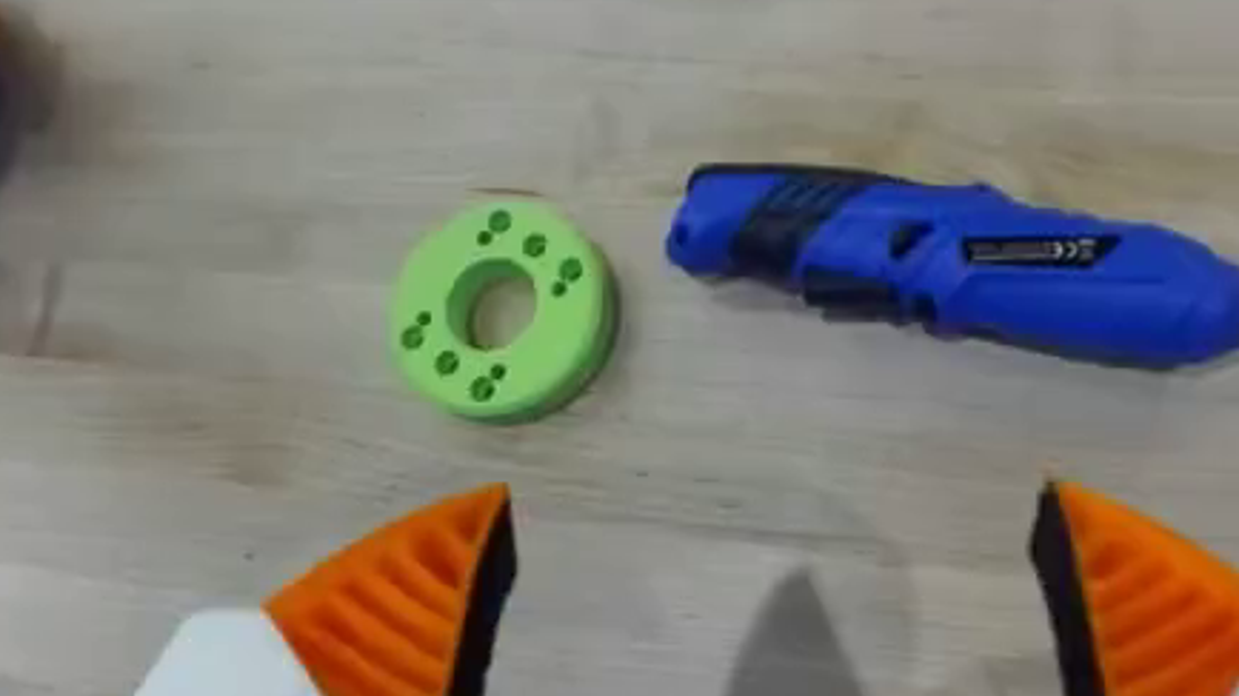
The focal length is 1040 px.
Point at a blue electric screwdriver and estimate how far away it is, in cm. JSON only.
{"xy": [963, 261], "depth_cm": 35.5}
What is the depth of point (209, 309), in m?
0.458
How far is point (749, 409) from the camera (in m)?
0.401
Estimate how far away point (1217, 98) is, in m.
0.393
